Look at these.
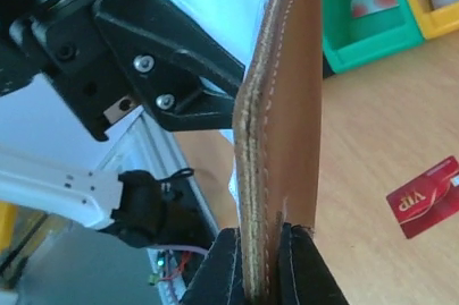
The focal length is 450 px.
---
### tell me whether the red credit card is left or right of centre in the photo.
right

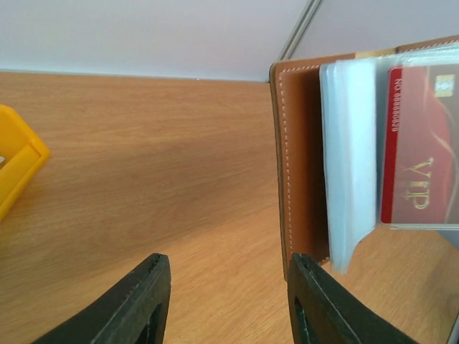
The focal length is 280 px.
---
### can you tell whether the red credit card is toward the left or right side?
right

